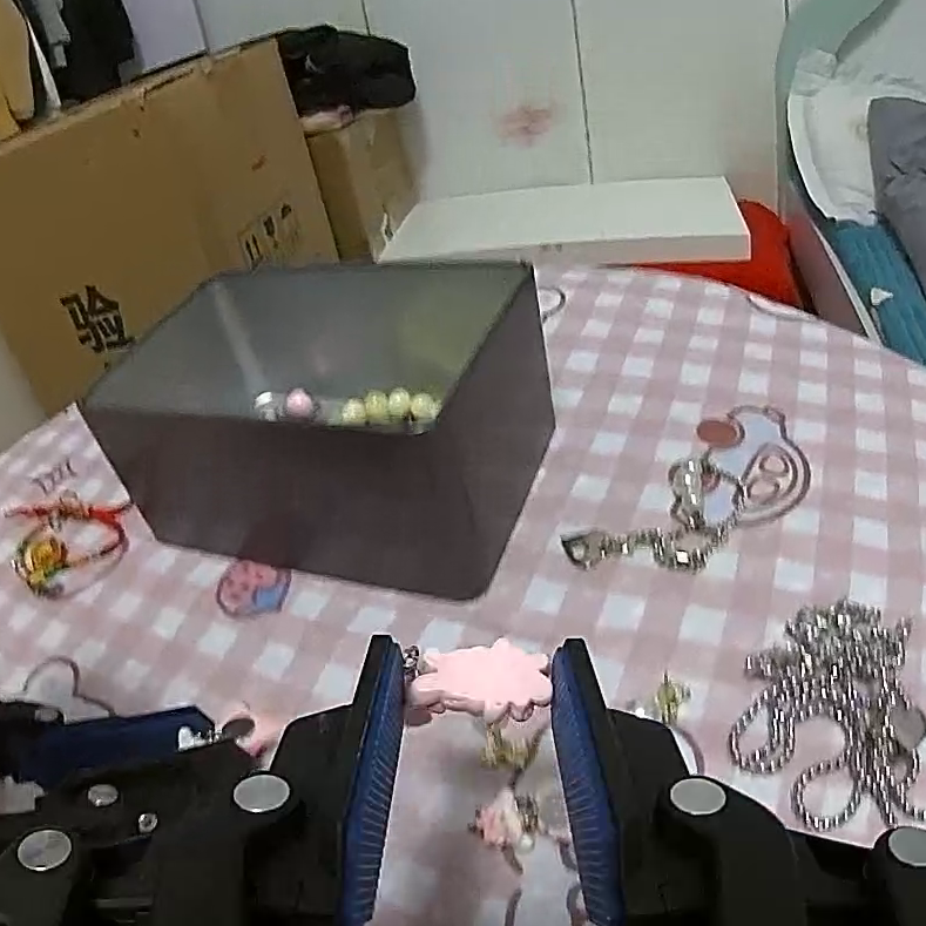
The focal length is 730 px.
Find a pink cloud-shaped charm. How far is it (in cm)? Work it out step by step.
Position in the image: (498, 681)
Opposite edges: (476, 647), (481, 719)
Span in the image = √((481 − 476)² + (719 − 647)²) = 72 px
Actual span ≈ 1.3 cm
Depth = focal length × actual span / span in the image = 730 × 1.3 / 72 = 13.2 cm
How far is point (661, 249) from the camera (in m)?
1.111
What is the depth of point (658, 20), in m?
1.105
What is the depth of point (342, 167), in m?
1.086
